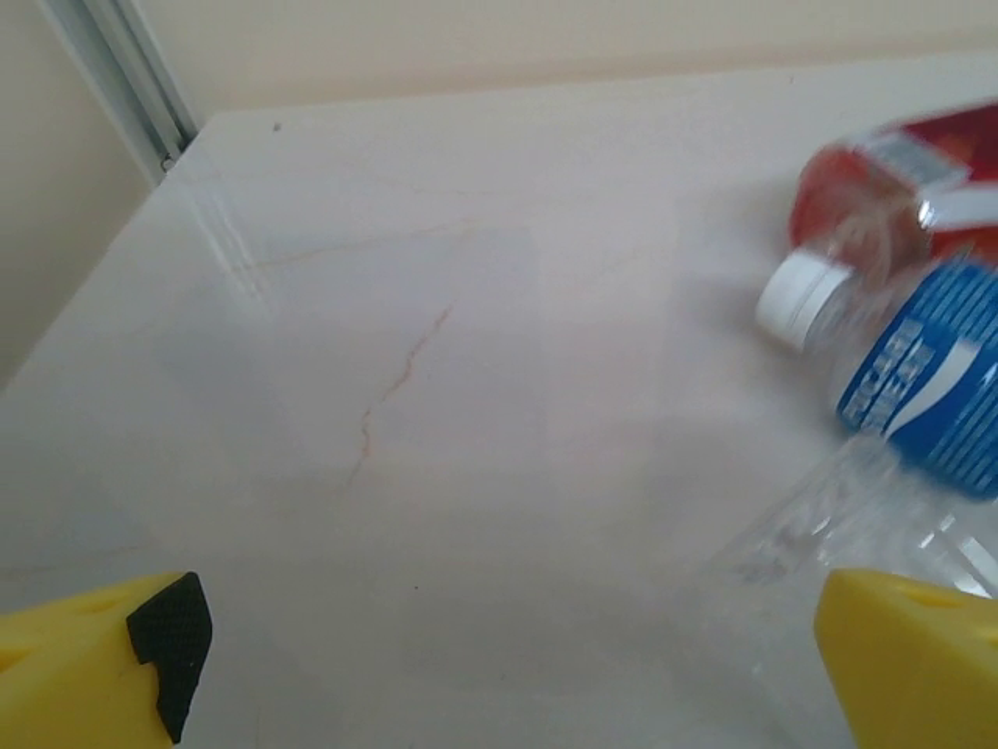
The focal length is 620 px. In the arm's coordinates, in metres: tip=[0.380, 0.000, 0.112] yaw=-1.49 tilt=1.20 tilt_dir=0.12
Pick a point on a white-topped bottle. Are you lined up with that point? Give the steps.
White-topped bottle: at (906, 351)
Spot straight below the gripper: (542, 747)
Offset right in the picture ≈ 0.109 m
Offset up in the picture ≈ 0.083 m
Picture right, in the arm's axes = (cos(yaw), sin(yaw)) = (cos(-1.49), sin(-1.49)) = (0.081, -0.997)
Picture up, in the arm's axes = (-sin(yaw), cos(yaw)) = (0.997, 0.081)
Move = offset right × picture right + offset up × picture up = 0.109 × (0.081, -0.997) + 0.083 × (0.997, 0.081) = (0.092, -0.102) m
Target = tip + move = (0.380, 0.000) + (0.092, -0.102) = (0.472, -0.102) m
Length of the move = √(0.092² + (-0.102)²) = 0.137 m
Lined up (within 0.02 m)? 0.137 ≥ 0.02, so no
